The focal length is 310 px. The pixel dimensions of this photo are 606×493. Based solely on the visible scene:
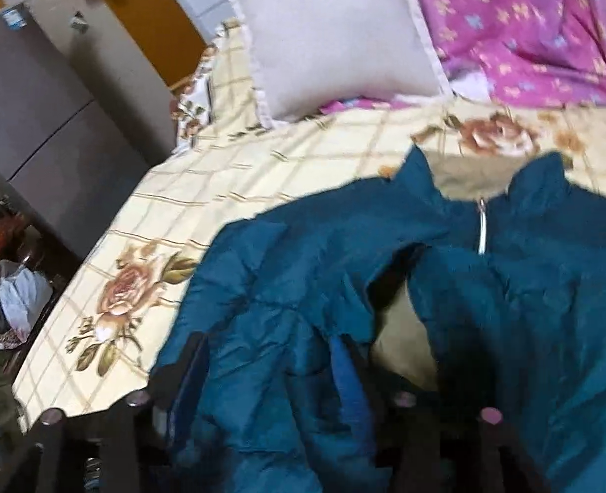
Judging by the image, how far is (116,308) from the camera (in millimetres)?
419

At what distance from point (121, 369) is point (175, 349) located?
6.28 inches

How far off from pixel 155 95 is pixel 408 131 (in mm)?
1370

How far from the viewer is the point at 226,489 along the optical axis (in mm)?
169

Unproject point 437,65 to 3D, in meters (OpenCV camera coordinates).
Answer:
(0.281, -0.365, 0.492)

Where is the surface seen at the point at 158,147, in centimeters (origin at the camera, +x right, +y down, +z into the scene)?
(-83.1, -59.5, 157.6)

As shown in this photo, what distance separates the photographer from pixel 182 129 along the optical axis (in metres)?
0.822

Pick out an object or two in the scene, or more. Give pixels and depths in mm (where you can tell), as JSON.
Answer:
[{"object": "grey fridge", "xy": [24, 116]}, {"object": "silver-white zip", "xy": [482, 231], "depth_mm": 236}]

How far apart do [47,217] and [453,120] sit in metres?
1.335

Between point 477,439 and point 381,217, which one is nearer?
point 477,439

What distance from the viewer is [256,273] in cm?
28.2

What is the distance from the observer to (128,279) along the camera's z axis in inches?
17.97

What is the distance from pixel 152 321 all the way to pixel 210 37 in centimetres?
106.7

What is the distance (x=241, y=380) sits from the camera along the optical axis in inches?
8.46

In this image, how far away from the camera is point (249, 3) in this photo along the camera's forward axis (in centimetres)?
49.7

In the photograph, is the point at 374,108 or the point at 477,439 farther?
the point at 374,108

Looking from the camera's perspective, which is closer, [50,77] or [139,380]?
[139,380]

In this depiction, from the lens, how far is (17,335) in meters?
0.747
